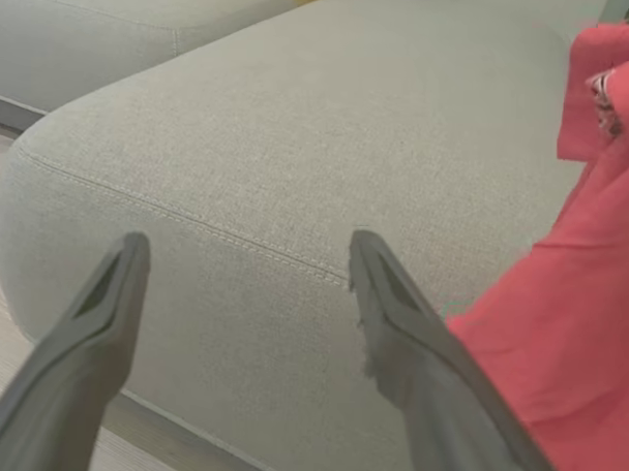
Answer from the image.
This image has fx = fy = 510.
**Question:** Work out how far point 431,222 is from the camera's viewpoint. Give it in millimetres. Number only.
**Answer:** 414

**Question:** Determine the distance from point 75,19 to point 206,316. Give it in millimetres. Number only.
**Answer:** 732

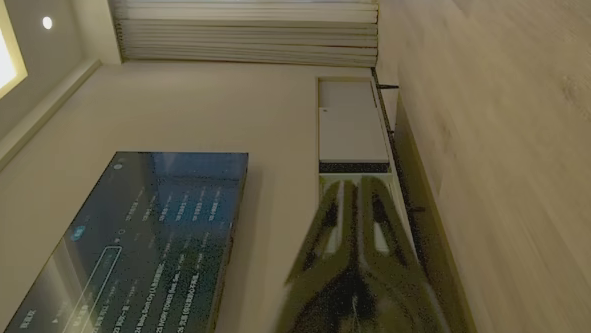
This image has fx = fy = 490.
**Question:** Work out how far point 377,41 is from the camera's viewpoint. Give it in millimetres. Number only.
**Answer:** 3827

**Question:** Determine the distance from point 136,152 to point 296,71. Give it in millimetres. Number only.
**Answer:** 1518

